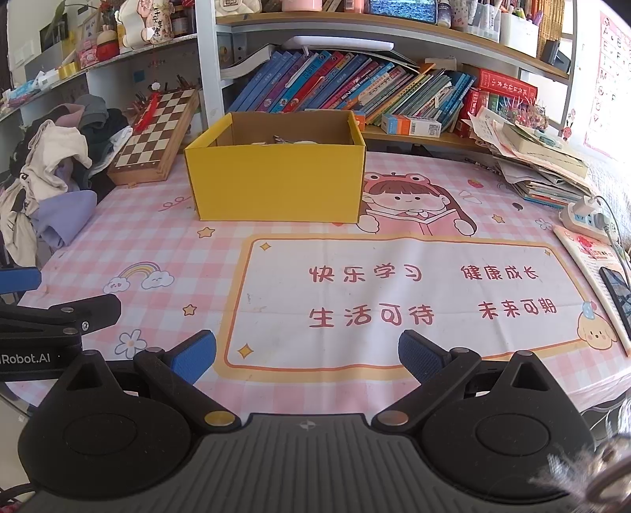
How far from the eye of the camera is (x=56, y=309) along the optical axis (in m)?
0.100

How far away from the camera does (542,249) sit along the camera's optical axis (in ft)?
1.240

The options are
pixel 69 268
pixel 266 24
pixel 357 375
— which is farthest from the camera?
pixel 266 24

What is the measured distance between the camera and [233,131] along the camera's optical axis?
20.99 inches

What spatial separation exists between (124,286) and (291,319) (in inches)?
8.77

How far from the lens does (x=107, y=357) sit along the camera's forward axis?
0.250 m

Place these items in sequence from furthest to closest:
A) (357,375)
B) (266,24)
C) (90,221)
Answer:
(266,24)
(90,221)
(357,375)

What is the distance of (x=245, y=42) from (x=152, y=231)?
687 millimetres

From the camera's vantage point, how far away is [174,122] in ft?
1.851

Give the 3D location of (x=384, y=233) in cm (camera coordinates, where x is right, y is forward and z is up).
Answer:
(11.2, 40.2, 4.0)

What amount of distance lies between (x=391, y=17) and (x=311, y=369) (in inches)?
27.34

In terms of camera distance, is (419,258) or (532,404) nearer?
(532,404)

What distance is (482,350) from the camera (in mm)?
256

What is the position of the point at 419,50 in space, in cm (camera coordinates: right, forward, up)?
(33.9, 65.9, 63.1)

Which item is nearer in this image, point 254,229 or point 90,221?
point 254,229

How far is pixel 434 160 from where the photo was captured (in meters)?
0.627

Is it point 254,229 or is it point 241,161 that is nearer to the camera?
point 241,161

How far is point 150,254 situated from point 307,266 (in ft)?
0.728

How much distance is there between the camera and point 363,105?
66.0 cm

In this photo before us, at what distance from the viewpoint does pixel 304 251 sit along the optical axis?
0.376 metres

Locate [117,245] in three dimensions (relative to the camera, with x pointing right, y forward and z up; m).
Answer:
(-0.293, 0.394, 0.027)

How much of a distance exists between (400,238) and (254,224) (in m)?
0.207

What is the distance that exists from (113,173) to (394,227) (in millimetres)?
577
